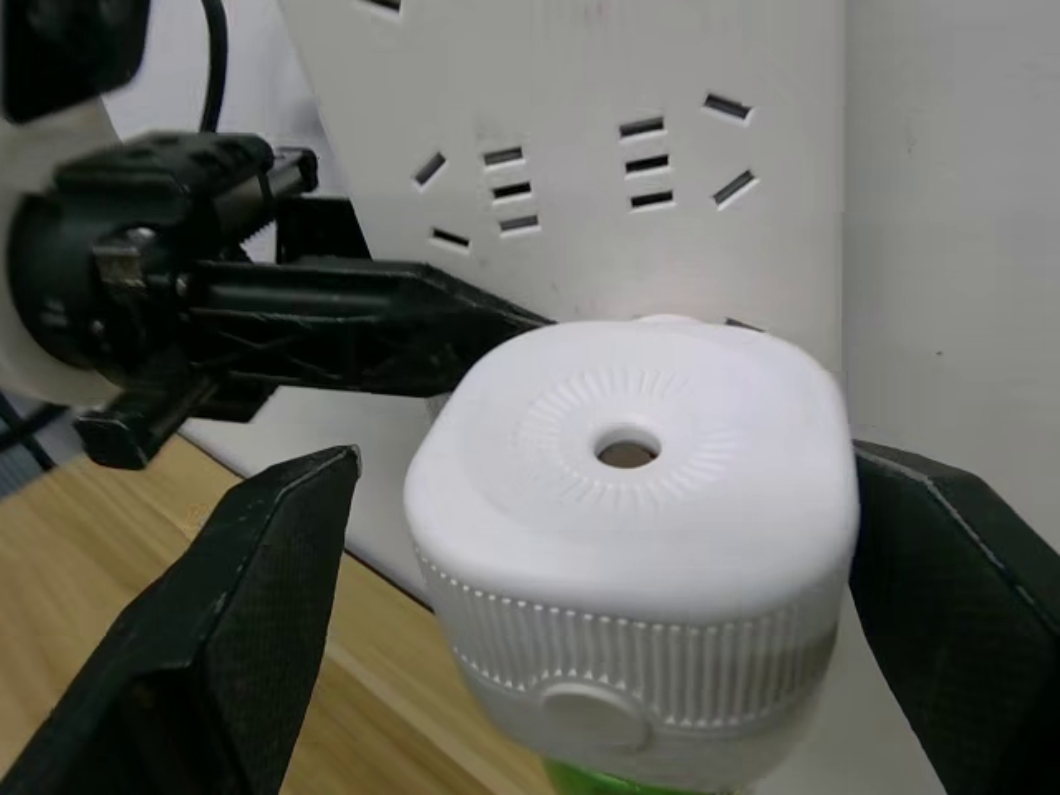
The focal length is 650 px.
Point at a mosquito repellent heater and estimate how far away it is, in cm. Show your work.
Position in the image: (638, 496)
Edges: (405, 496), (843, 587)
Span in the image = √((843 − 405)² + (587 − 496)²) = 447 px
True span ≈ 5.4 cm
Distance = focal length × true span ÷ span in the image = 650 × 5.4 ÷ 447 = 7.9 cm
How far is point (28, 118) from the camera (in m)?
0.125
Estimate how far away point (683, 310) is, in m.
0.124
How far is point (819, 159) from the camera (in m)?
0.104
